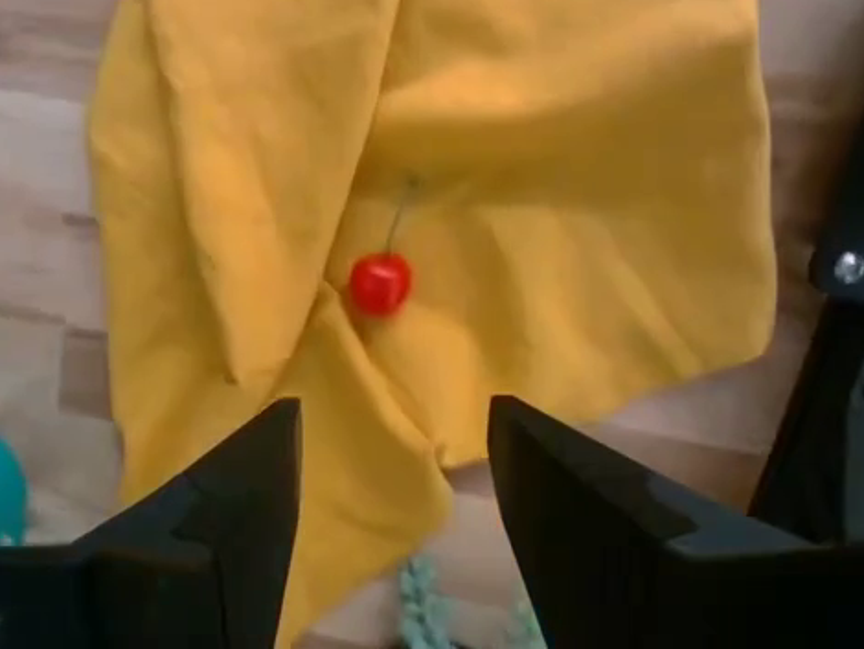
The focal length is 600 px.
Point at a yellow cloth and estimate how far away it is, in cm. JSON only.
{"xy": [482, 190], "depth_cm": 23.1}
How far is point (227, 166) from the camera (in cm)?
21.4
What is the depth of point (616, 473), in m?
0.074
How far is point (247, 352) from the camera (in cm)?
21.9
